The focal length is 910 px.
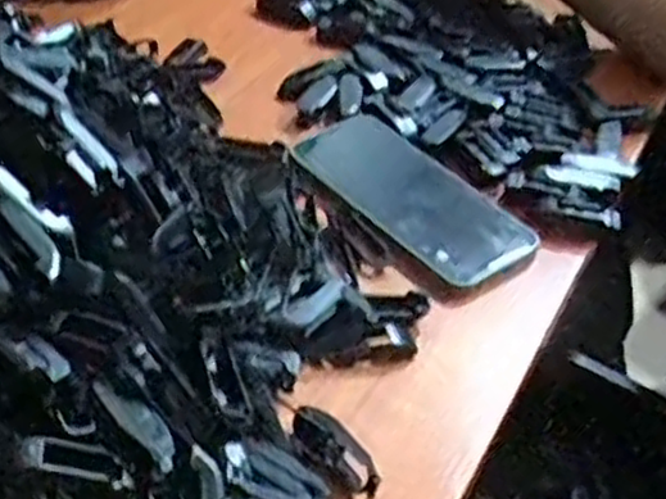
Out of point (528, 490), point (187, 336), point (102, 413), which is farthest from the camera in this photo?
point (528, 490)

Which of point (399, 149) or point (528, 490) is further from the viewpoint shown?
point (528, 490)

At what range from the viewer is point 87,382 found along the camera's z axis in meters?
0.387

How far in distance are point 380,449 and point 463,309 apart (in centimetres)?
11.1

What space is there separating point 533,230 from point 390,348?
0.137 metres

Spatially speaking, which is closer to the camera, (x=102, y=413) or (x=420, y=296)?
(x=102, y=413)

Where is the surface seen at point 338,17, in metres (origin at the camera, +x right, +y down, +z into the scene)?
(0.004, -0.193, 0.754)

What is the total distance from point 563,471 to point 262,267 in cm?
48.9

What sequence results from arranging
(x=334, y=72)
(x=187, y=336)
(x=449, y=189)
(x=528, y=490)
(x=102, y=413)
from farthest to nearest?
(x=528, y=490) → (x=334, y=72) → (x=449, y=189) → (x=187, y=336) → (x=102, y=413)

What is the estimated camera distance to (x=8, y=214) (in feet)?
1.312

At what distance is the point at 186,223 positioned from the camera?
468mm

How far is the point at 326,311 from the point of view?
49.3 centimetres

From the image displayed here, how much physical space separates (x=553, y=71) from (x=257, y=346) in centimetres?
38.8

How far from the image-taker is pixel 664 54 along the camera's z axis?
29.30 inches

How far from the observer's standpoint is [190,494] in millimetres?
384

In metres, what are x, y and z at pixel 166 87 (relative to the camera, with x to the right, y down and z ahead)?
(-0.119, -0.115, 0.641)

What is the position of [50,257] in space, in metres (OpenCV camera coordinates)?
(-0.123, 0.003, 0.391)

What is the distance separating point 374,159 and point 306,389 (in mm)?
198

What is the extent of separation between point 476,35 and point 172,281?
414 mm

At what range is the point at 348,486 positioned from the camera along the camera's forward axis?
0.424 meters

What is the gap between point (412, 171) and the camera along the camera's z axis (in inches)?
24.02

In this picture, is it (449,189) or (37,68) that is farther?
(449,189)

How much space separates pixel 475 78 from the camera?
0.697m
